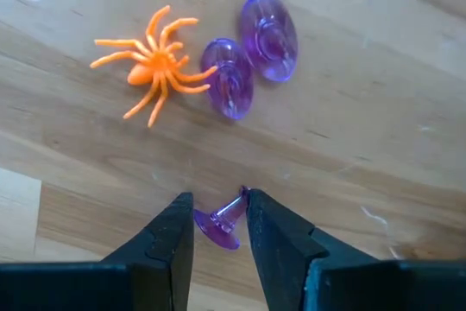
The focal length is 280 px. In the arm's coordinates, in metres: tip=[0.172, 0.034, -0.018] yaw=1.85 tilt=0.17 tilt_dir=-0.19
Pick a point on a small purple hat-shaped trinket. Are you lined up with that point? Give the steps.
Small purple hat-shaped trinket: pixel (268, 34)
Going straight down, the gripper lands at: (225, 202)
Error right in the image ≈ 0.009 m
Error up in the image ≈ 0.061 m
Image right, in the arm's axes = (cos(yaw), sin(yaw)) = (cos(1.85), sin(1.85)) = (-0.276, 0.961)
Image up, in the arm's axes = (-sin(yaw), cos(yaw)) = (-0.961, -0.276)
Move = error right * image right + error up * image up = 0.009 * (-0.276, 0.961) + 0.061 * (-0.961, -0.276) = (-0.061, -0.008) m
Goal = tip + move = (0.172, 0.034) + (-0.061, -0.008) = (0.111, 0.026) m
Distance to move = sqrt((-0.061)^2 + (-0.008)^2) = 0.062 m
Lined up (within 0.02 m)? 0.062 >= 0.02, so no
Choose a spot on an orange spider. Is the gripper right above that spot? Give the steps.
Orange spider: pixel (157, 66)
Going straight down, the gripper lands at: (225, 202)
Error right in the image ≈ -0.022 m
Error up in the image ≈ 0.052 m
Image right, in the arm's axes = (cos(yaw), sin(yaw)) = (cos(1.85), sin(1.85)) = (-0.276, 0.961)
Image up, in the arm's axes = (-sin(yaw), cos(yaw)) = (-0.961, -0.276)
Move = error right * image right + error up * image up = -0.022 * (-0.276, 0.961) + 0.052 * (-0.961, -0.276) = (-0.044, -0.035) m
Goal = tip + move = (0.172, 0.034) + (-0.044, -0.035) = (0.128, -0.001) m
Distance to move = sqrt((-0.044)^2 + (-0.035)^2) = 0.056 m
Lined up (within 0.02 m)? 0.056 >= 0.02, so no
